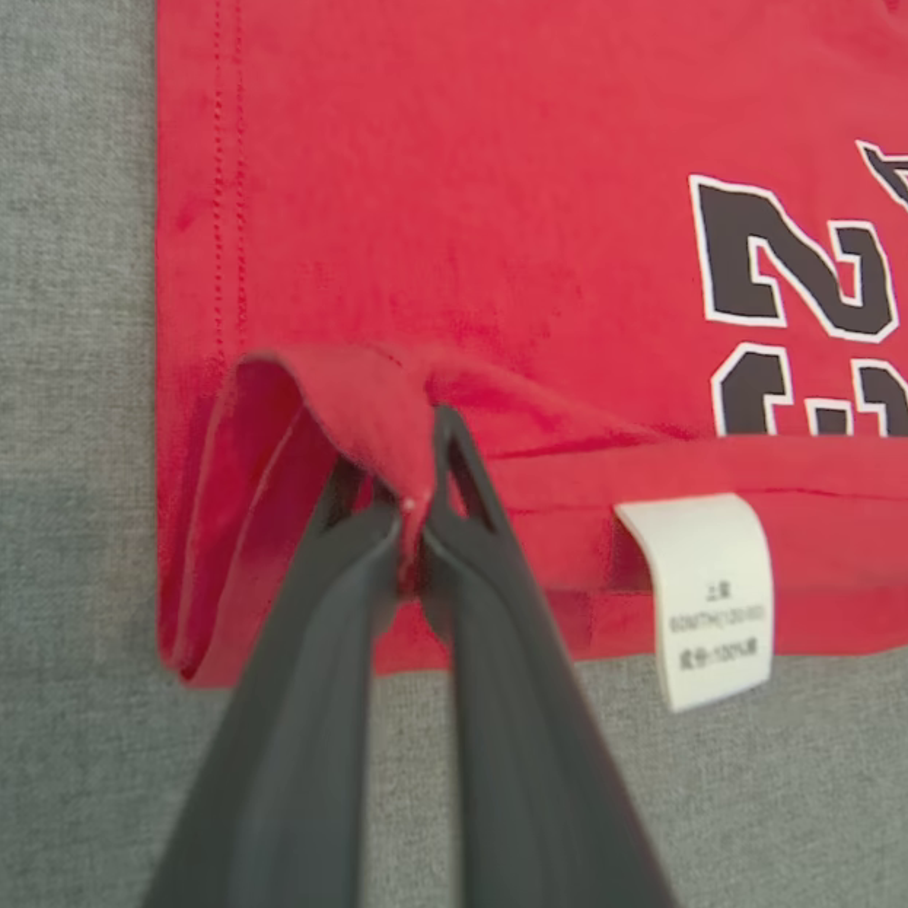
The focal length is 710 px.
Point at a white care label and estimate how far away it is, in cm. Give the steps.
Location: (695, 532)
Edge pixels: (684, 499), (735, 692)
Size in the image = √((735 - 684)² + (692 - 499)²) = 200 px
Actual size ≈ 2.9 cm
Distance = focal length × actual size / size in the image = 710 × 2.9 / 200 = 10.3 cm
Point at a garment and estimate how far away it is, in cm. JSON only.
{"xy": [650, 190], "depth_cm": 18.9}
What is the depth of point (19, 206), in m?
0.134
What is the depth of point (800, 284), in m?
0.202
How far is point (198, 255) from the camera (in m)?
0.139
